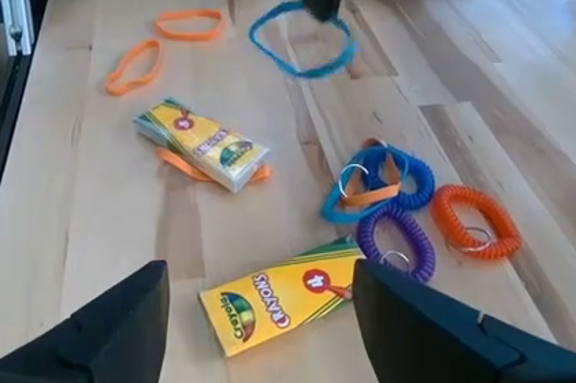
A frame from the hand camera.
**Question:** How should I move, left or right, to get my gripper in line with the purple coil? Answer in a sentence.
**Answer:** The side of the gripper that the purple coil is on is the right.

**Question:** How much does the wrist need to advance for the fingertips to be even with the small yellow crayon box @ [283, 296] (cm)? Answer in a sentence.
**Answer:** The gripper's remaining advance to be level with the small yellow crayon box @ [283, 296] is 10.8 centimeters.

**Question:** What lateral correction lines the TCP up with the small yellow crayon box @ [283, 296] (cm)? Answer in a sentence.
**Answer:** Measured left/right from the fingertips, the small yellow crayon box @ [283, 296] sits 1.9 centimeters right.

